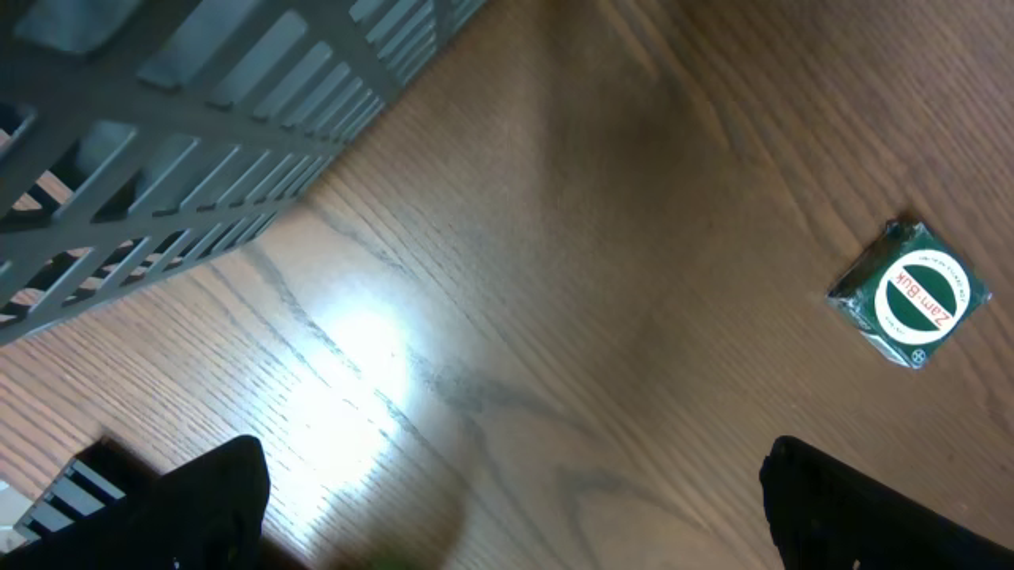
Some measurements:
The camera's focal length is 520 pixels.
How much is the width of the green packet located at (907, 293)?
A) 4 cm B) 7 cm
B
